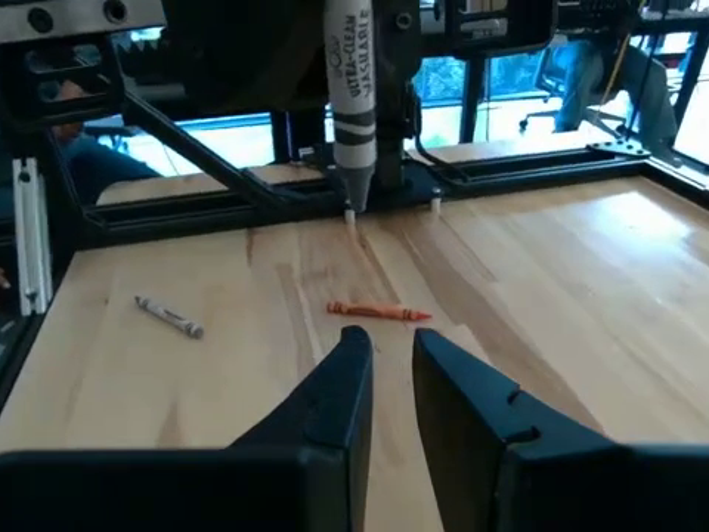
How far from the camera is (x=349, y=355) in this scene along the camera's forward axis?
8.9 centimetres

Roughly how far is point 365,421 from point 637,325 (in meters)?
0.400

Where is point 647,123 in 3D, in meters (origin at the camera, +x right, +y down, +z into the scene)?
(1.675, -0.815, 2.727)

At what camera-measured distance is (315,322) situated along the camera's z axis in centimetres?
41.4

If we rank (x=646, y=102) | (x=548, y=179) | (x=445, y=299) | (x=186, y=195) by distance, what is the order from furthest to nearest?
1. (x=646, y=102)
2. (x=548, y=179)
3. (x=186, y=195)
4. (x=445, y=299)

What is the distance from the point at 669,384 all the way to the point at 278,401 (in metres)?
0.284

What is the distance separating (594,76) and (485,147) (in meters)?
2.256

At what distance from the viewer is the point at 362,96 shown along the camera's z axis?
89 mm

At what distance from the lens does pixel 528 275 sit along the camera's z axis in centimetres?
46.7

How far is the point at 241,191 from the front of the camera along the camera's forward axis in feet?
1.756

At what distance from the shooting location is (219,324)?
414mm

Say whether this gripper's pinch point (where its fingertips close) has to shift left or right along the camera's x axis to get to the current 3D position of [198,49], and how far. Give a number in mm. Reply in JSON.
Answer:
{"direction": "left", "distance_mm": 53}

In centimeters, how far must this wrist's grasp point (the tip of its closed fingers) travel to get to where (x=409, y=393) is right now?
25.1

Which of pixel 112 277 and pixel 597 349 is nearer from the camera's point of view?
pixel 597 349

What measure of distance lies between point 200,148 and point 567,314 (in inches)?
15.41

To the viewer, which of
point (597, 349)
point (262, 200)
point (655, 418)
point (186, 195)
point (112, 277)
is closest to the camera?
point (655, 418)

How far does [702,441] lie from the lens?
308 mm

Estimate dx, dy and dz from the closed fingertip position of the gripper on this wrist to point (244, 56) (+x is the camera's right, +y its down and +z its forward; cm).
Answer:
(-3.9, -7.3, 1.6)

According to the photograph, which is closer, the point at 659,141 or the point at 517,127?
the point at 659,141

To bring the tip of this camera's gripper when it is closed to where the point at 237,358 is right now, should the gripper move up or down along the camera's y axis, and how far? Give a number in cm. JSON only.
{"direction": "down", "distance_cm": 5.5}

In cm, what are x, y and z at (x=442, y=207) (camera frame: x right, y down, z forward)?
(10.8, -7.2, 59.1)

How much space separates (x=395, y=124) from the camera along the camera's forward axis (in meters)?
0.516

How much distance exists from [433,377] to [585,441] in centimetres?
2.9

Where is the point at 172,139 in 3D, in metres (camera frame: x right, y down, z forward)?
(-0.184, -0.127, 0.481)

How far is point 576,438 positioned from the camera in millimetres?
61

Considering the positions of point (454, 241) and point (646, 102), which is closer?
point (454, 241)

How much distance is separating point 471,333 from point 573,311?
0.323ft
